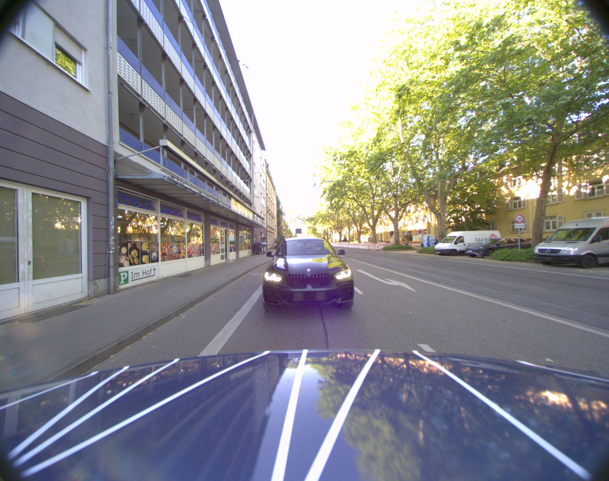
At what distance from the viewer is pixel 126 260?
21.0 feet

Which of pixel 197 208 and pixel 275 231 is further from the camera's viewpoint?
pixel 275 231

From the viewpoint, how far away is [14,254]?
387cm

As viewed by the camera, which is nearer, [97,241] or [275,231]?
[97,241]

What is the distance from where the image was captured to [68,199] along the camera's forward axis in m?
4.70

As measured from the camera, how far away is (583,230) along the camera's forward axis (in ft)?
37.2

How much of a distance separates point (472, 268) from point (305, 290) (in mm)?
11665

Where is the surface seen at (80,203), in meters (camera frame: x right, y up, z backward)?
(-5.26, 0.92, -5.01)

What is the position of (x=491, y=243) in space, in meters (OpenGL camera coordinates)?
(16.16, -0.02, -18.58)

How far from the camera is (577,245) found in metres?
10.9

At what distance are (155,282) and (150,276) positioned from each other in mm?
358

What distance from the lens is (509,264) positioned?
14202 mm

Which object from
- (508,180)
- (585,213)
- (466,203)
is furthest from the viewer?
(466,203)

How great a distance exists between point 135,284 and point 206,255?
5.27 metres

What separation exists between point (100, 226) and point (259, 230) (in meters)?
23.8

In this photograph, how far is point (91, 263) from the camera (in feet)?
17.1

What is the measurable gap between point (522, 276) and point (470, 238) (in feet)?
42.1

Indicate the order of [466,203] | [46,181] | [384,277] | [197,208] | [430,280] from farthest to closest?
[466,203] > [197,208] > [384,277] > [430,280] > [46,181]

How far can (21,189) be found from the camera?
12.7 ft

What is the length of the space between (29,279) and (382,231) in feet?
231

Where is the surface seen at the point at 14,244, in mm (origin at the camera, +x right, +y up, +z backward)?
(-5262, -26, -3860)

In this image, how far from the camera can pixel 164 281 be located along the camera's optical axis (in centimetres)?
812

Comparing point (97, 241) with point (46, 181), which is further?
point (97, 241)
